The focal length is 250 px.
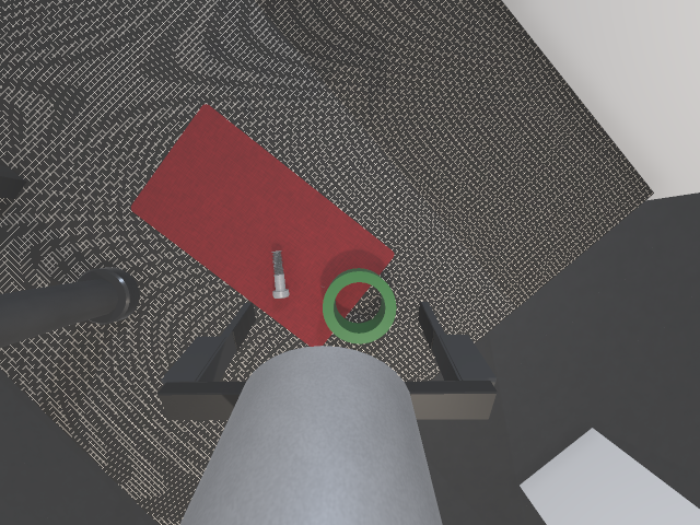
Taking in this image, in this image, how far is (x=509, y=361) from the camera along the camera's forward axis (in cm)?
112.2

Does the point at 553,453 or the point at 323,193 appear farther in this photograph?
the point at 553,453

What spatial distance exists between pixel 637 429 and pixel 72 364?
2016mm

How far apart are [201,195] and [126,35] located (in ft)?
0.872

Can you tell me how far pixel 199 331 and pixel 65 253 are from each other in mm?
253

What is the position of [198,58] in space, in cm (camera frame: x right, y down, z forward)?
(-23.5, -31.7, 38.7)

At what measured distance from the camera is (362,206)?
403 millimetres

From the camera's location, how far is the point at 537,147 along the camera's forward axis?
0.395 meters

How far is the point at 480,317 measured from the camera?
0.415m

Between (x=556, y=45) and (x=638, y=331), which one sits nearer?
(x=556, y=45)

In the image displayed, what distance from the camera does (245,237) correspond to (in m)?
0.405

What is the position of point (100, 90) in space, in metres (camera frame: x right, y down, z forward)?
(-0.392, -0.270, 0.391)

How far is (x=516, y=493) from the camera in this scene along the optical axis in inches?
46.00

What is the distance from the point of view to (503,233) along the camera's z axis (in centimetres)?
40.5

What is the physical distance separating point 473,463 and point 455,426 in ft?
0.660

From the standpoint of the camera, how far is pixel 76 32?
15.16 inches

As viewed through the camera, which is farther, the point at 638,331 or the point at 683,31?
the point at 638,331

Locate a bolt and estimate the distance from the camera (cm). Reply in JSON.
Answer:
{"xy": [279, 277], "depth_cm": 39.0}
